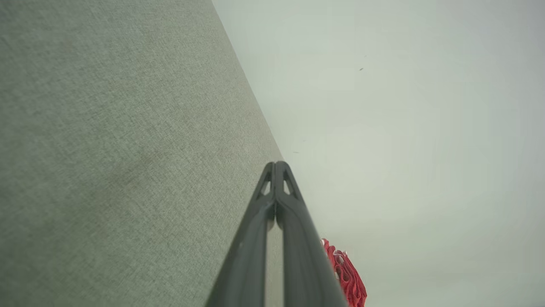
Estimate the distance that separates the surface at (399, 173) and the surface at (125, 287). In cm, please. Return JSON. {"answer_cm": 77.1}
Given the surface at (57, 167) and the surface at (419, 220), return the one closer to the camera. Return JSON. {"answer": "surface at (57, 167)"}
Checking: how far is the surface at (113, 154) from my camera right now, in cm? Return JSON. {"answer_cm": 14.1}
